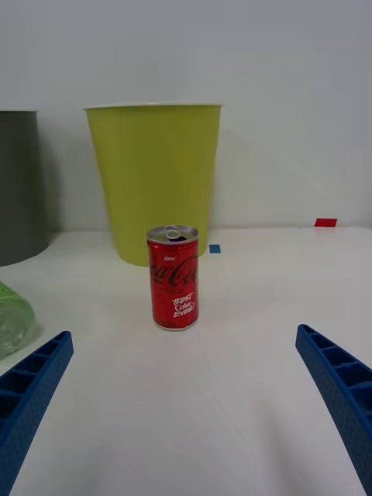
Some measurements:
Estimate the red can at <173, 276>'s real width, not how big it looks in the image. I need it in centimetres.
Best guess: 4.9 cm.
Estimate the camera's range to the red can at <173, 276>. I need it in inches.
It's about 11.7 in away.
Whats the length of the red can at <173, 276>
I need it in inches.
About 4.3 in.
